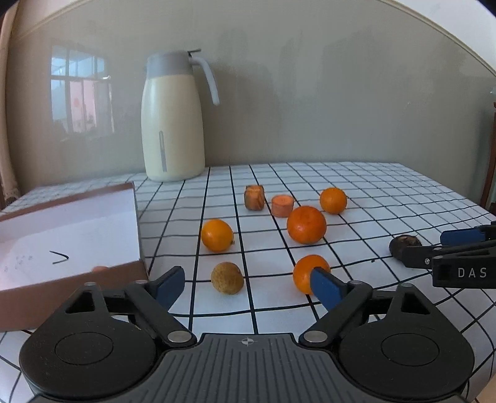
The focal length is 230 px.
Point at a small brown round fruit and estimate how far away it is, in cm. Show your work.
Pixel: (227, 277)
Opposite edges: (220, 263), (234, 294)
Size in pixels = √((234 − 220)² + (294 − 263)²) = 34 px
True size ≈ 2.8 cm
Depth = focal length × true size / size in pixels = 230 × 2.8 / 34 = 18.9 cm
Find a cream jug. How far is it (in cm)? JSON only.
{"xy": [172, 117], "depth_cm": 39.8}
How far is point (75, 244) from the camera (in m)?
0.238
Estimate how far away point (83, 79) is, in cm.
41.8
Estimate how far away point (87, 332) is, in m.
0.052
